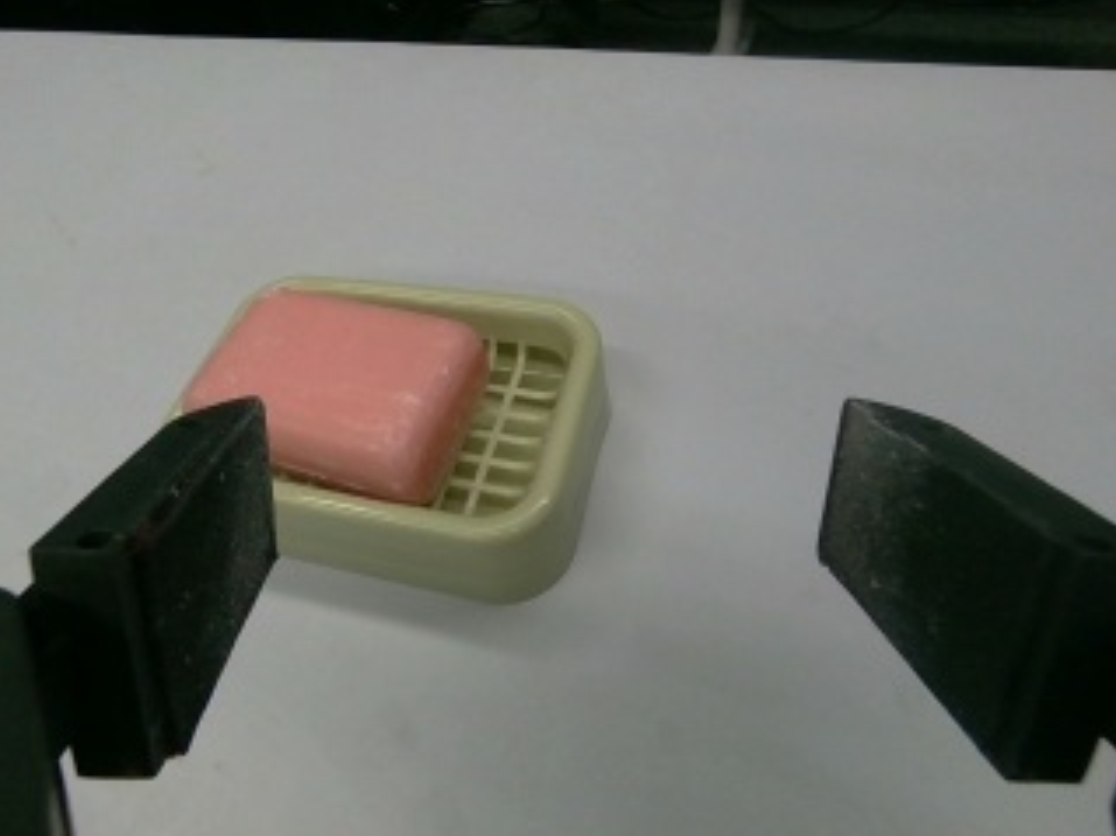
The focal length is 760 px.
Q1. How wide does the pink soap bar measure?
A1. approximately 53 mm

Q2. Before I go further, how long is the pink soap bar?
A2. approximately 77 mm

